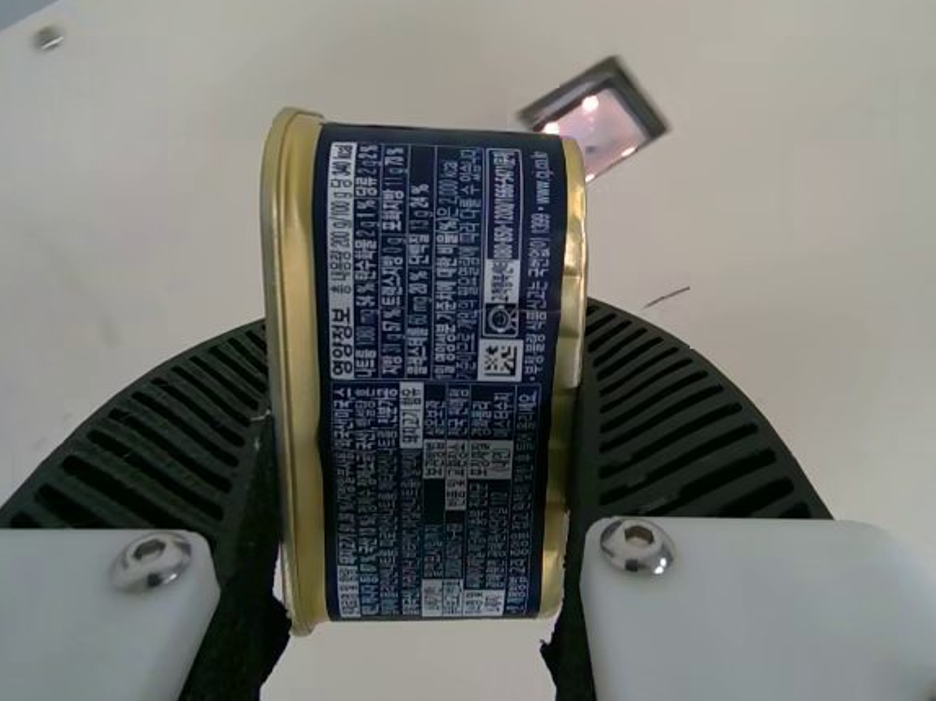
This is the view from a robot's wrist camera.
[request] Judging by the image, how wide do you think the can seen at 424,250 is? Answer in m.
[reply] 0.05 m
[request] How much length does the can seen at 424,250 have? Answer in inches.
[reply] 3 in
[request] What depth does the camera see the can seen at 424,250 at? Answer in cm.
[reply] 9 cm
